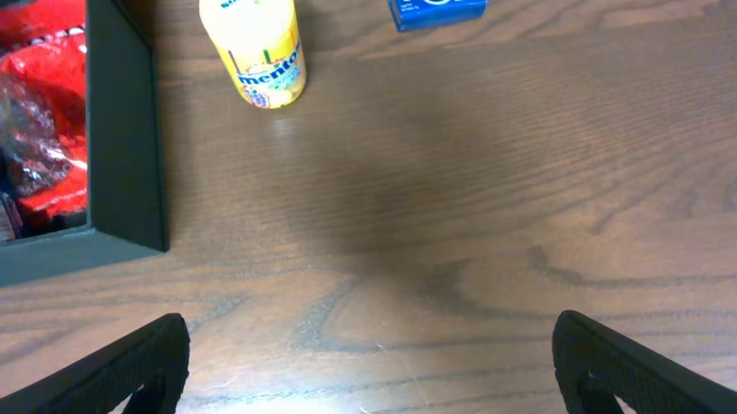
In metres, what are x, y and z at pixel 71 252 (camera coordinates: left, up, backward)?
(0.167, -0.027, -0.210)

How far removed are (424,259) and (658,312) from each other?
0.555ft

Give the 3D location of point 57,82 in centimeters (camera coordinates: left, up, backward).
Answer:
(20.2, 8.1, -24.2)

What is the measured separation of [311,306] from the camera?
257 millimetres

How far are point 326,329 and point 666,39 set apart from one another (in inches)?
14.97

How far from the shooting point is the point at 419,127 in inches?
11.73

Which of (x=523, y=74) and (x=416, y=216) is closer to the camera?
(x=416, y=216)

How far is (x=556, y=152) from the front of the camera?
29.4cm

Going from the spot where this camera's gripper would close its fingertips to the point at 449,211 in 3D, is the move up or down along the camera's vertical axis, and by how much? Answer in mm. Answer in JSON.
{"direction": "up", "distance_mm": 31}

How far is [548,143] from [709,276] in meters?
0.148

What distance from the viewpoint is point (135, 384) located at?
77mm

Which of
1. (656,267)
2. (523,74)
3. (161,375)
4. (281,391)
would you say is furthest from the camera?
(523,74)

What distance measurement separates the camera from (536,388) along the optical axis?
246 mm

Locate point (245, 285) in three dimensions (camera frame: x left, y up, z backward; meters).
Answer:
(0.083, -0.056, -0.260)

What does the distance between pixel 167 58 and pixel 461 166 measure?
10.16 inches

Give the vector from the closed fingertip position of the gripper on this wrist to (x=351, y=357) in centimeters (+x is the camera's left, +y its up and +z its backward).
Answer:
(0.9, -6.6, -15.4)

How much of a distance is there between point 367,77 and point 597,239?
0.217m

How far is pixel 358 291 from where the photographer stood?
0.261m

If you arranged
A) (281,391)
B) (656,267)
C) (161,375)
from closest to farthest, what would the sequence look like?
(161,375), (281,391), (656,267)

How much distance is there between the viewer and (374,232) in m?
0.273

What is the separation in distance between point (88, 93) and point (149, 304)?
13.9 centimetres

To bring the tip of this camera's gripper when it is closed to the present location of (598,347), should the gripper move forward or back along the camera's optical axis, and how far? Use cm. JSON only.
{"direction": "back", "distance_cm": 1.9}

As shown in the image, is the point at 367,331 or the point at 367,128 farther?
the point at 367,128

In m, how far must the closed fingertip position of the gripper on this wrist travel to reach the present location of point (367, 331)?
0.167

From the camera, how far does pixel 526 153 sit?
29.3cm

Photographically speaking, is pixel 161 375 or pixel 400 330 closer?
pixel 161 375

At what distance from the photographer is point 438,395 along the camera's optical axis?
0.244 m
